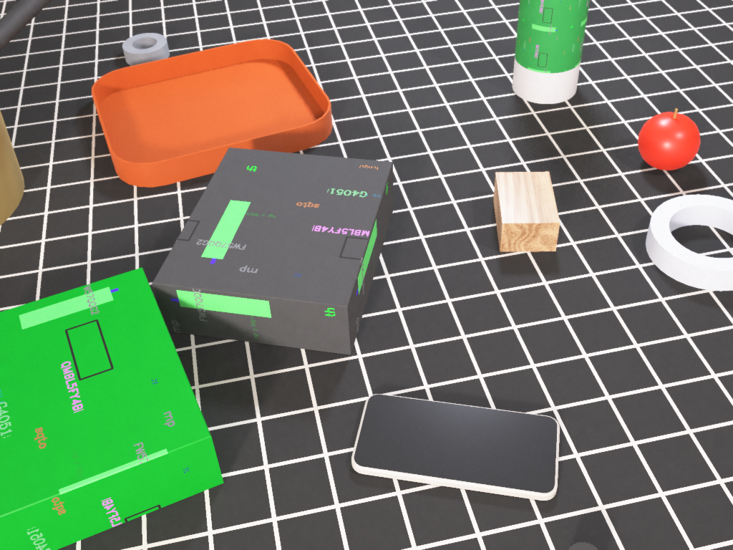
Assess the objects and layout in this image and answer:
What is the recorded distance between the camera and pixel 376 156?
0.927 m

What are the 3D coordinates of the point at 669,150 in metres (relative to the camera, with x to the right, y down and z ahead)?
(0.304, -0.125, 0.852)

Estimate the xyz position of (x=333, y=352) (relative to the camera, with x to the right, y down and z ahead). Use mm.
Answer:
(-27, 65, 716)

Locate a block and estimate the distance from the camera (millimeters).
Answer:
(525, 212), 791 millimeters

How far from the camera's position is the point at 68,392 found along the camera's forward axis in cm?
62.0

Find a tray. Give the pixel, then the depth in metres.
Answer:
(208, 110), 1.004 metres

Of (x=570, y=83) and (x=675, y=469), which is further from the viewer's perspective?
(x=570, y=83)

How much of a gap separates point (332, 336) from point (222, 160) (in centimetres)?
23.5

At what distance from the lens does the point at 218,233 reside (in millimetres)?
748

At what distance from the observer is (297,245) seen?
73.1 centimetres

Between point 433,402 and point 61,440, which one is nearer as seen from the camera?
point 61,440

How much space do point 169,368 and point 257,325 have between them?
0.100 meters

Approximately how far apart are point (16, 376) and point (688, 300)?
22.02 inches

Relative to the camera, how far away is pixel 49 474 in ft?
1.865

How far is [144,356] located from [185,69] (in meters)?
0.530

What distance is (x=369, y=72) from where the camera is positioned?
3.483 ft

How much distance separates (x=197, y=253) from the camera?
0.729m

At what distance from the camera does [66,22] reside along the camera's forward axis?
3.927ft
